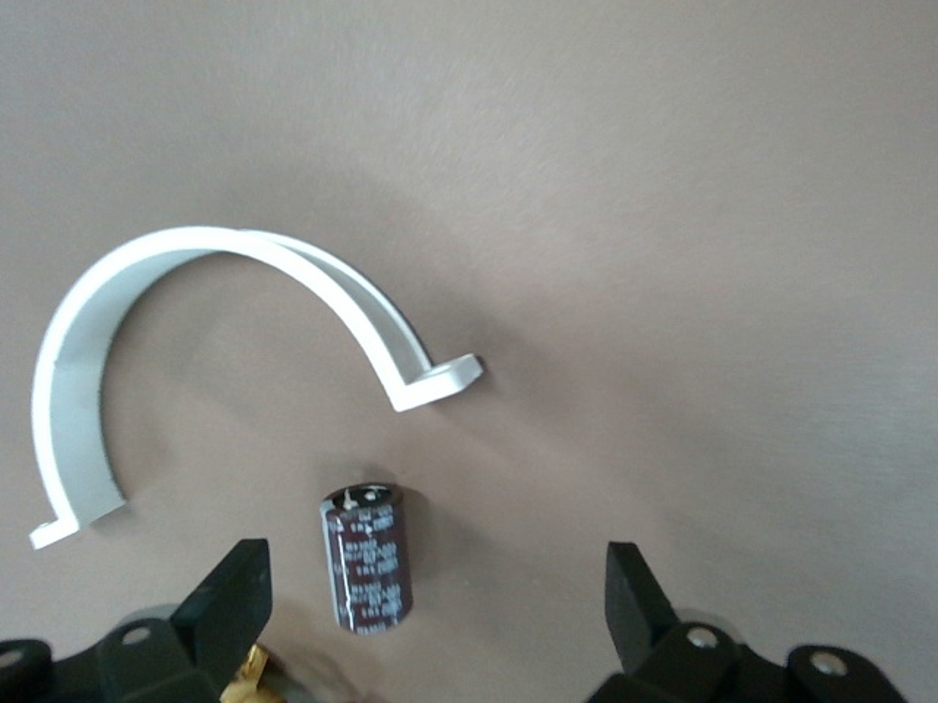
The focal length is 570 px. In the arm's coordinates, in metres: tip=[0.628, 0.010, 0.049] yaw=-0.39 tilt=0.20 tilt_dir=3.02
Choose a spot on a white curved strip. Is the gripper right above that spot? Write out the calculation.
White curved strip: pixel (82, 491)
Where the gripper would land: (473, 502)
Error right in the picture ≈ -0.161 m
Error up in the picture ≈ 0.000 m
Picture right, in the arm's axes = (cos(yaw), sin(yaw)) = (cos(-0.39), sin(-0.39)) = (0.925, -0.380)
Picture up, in the arm's axes = (-sin(yaw), cos(yaw)) = (0.380, 0.925)
Move = error right × picture right + error up × picture up = -0.161 × (0.925, -0.380) + 0.000 × (0.380, 0.925) = (-0.149, 0.061) m
New position = tip + move = (0.628, 0.010) + (-0.149, 0.061) = (0.479, 0.071) m
Length of the move = √((-0.149)² + 0.061²) = 0.161 m
Lined up (within 0.02 m)? 0.161 ≥ 0.02, so no
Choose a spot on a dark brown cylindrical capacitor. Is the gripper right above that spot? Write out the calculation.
Dark brown cylindrical capacitor: pixel (362, 516)
Where the gripper would land: (473, 502)
Error right in the picture ≈ -0.034 m
Error up in the picture ≈ 0.002 m
Picture right, in the arm's axes = (cos(yaw), sin(yaw)) = (cos(-0.39), sin(-0.39)) = (0.925, -0.380)
Picture up, in the arm's axes = (-sin(yaw), cos(yaw)) = (0.380, 0.925)
Move = error right × picture right + error up × picture up = -0.034 × (0.925, -0.380) + 0.002 × (0.380, 0.925) = (-0.031, 0.015) m
New position = tip + move = (0.628, 0.010) + (-0.031, 0.015) = (0.597, 0.025) m
Length of the move = √((-0.031)² + 0.015²) = 0.034 m
Lined up (within 0.02 m)? 0.034 ≥ 0.02, so no
